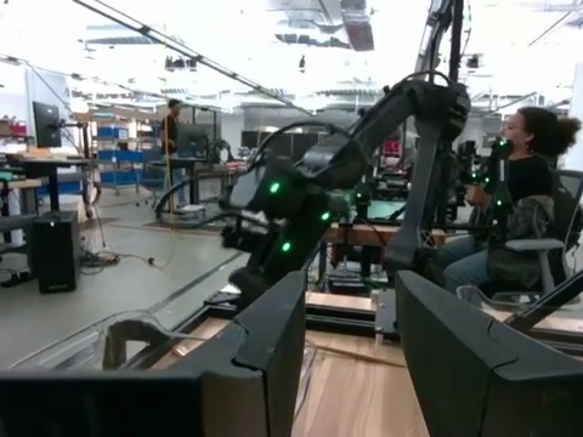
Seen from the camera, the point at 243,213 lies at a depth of 0.48 metres.
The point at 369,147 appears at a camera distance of 0.53 metres.
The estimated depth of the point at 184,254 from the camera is 4.29 metres.
